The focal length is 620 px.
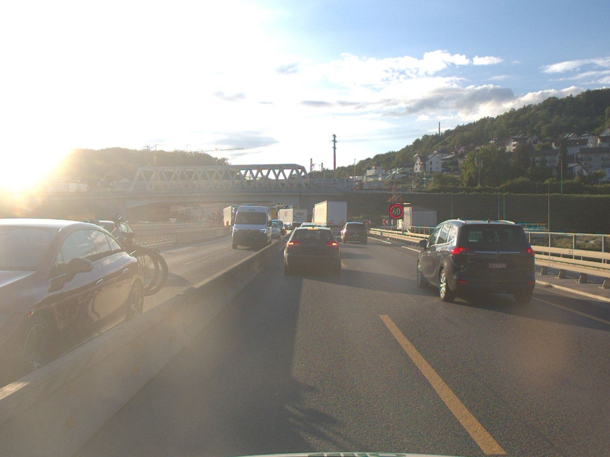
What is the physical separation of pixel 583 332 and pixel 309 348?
4277mm

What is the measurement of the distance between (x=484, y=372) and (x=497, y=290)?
4991 mm

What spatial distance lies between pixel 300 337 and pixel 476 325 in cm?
297

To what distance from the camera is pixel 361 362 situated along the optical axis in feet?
22.5

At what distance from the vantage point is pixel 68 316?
6003 mm

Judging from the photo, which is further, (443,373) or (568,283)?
(568,283)

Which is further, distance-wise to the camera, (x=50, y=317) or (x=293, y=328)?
(x=293, y=328)

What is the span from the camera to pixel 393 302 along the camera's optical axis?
12.4m

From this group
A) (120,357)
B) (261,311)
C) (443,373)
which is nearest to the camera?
(120,357)

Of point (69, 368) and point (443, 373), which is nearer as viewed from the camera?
point (69, 368)

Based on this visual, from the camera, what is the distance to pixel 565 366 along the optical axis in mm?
6690

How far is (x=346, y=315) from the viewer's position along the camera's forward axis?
10.5 meters

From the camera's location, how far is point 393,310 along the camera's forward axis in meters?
11.1

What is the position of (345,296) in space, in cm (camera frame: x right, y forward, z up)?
(87, 1320, -140)

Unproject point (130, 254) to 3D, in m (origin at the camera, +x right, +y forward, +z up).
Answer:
(-2.38, 8.47, -0.34)

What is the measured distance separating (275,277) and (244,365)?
1134 centimetres

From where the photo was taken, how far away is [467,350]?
766cm

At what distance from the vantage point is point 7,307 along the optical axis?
561 cm

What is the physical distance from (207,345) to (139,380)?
2.25m

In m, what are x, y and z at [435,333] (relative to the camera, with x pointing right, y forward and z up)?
(1.89, 8.84, -1.45)

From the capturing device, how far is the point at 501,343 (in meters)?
8.08

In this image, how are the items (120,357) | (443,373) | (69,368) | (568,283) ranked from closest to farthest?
(69,368) < (120,357) < (443,373) < (568,283)

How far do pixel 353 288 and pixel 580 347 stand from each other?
742 centimetres
